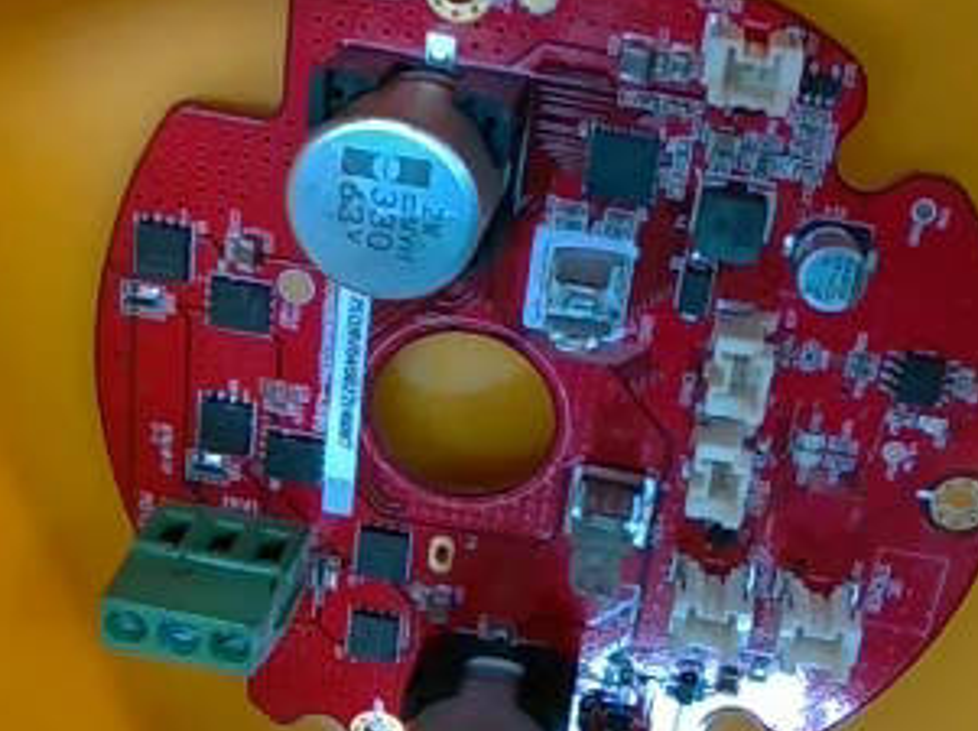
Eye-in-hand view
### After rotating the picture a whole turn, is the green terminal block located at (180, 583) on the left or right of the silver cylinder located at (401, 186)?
left

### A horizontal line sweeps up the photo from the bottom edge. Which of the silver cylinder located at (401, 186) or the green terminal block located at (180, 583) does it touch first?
the green terminal block

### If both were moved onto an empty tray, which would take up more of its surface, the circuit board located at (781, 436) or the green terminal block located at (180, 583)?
the circuit board

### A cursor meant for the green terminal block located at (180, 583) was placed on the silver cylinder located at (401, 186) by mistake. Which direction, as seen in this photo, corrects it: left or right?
left

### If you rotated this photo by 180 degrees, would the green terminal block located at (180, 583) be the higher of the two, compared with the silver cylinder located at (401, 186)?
yes

